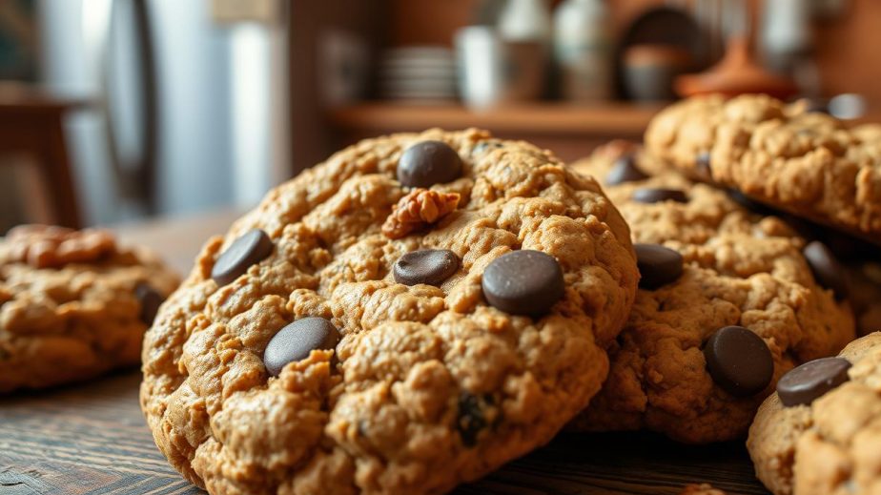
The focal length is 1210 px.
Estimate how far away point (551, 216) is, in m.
0.202
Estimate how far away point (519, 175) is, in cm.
21.2
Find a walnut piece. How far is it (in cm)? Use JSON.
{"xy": [419, 211], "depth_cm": 20.8}
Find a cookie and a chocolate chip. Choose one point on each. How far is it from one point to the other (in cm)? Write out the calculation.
Cookie: at (391, 328), depth ≈ 18.8 cm
Chocolate chip: at (523, 282), depth ≈ 18.6 cm
Offset across the image ≈ 2.2 cm
Depth offset = 18.8 − 18.6 = 0.2 cm
Straight-line distance = √(offset across the image² + depth offset²) = √(2.2² + 0.2²) = 2.2 cm
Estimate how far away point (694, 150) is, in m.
0.244
